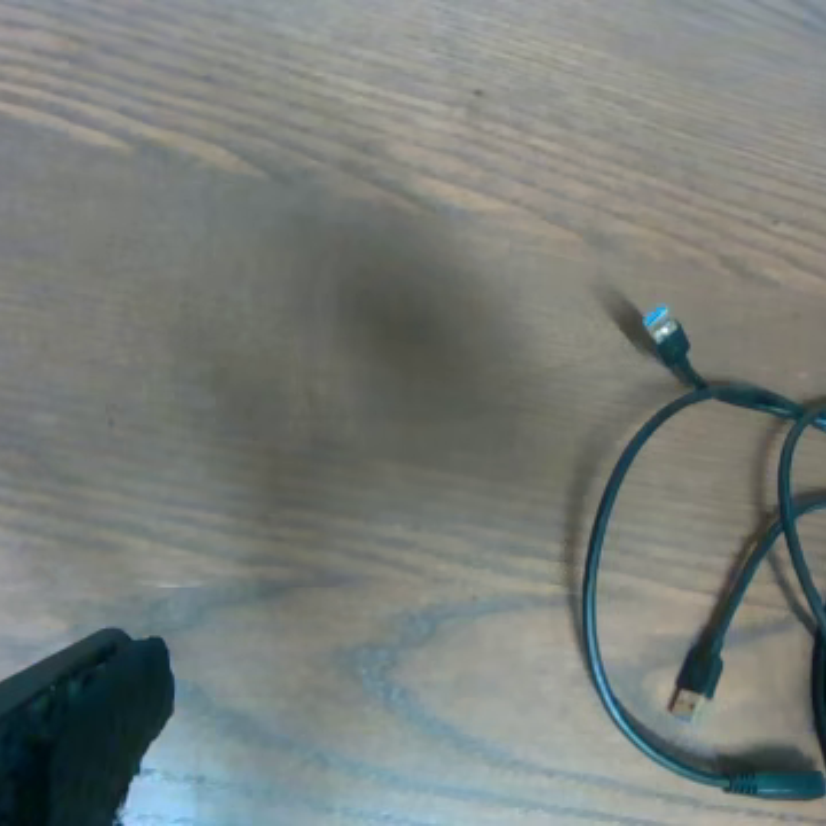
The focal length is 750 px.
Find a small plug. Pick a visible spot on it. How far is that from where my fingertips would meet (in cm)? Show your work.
Where the fingertips would meet: at (507, 677), depth ≈ 9.5 cm
Small plug: at (700, 673), depth ≈ 33.7 cm
Forward = object depth − fingertip depth = 33.7 − 9.5 = 24.2 cm
Right of the fingertips ≈ 8.5 cm
Down from the fingertips ≈ 8.4 cm
Straight-line distance = √(forward² + right² + down²) = √(24.2² + 8.5² + 8.4²) = 27.0 cm
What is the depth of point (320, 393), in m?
0.33
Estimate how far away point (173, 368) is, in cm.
32.0
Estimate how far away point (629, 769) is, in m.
0.32
